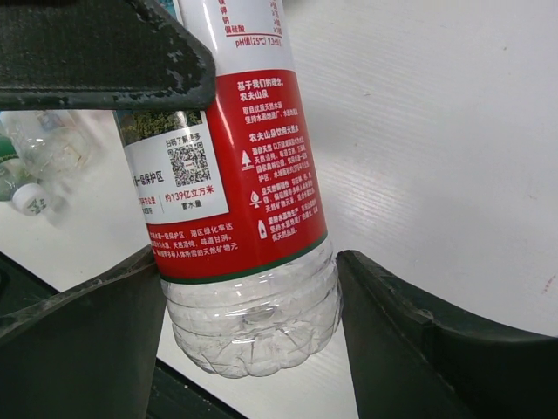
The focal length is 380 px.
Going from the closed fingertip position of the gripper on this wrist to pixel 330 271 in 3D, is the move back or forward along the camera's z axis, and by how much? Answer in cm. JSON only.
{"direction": "back", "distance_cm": 2.9}

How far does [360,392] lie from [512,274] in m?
0.238

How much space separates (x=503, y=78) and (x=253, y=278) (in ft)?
1.027

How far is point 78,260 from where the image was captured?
38.6 cm

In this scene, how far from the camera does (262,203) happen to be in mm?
101

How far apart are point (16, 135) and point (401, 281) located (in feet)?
1.275

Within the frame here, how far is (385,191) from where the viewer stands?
32.5 centimetres

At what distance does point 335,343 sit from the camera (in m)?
0.318

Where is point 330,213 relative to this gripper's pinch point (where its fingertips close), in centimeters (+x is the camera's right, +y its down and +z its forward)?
(5.5, -1.4, 18.4)

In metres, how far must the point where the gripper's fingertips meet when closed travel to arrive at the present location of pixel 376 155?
0.215

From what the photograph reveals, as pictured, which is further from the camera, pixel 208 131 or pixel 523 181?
pixel 523 181

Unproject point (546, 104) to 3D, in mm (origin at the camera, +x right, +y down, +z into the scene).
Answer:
(212, -83, 306)

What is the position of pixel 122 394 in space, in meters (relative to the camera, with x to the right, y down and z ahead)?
(-0.040, 0.047, 0.094)

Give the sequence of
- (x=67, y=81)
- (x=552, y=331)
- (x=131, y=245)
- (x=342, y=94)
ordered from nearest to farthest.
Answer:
(x=67, y=81) → (x=552, y=331) → (x=342, y=94) → (x=131, y=245)

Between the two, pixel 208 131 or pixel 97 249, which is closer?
pixel 208 131

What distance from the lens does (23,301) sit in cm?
39.4

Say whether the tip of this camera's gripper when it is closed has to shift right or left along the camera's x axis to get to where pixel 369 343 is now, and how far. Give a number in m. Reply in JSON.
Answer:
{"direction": "right", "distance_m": 0.035}

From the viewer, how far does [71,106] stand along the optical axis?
0.265 ft

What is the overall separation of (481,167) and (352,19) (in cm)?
17.6

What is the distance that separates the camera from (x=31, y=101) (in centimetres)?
7.8

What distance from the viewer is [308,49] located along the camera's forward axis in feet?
1.174

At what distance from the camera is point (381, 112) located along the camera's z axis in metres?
0.335

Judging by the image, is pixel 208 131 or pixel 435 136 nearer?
pixel 208 131

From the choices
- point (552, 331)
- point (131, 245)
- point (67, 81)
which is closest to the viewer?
point (67, 81)

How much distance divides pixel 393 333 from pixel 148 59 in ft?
0.276

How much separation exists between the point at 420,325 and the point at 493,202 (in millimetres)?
272

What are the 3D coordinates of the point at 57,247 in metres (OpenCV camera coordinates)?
(-0.240, 0.041, 0.394)
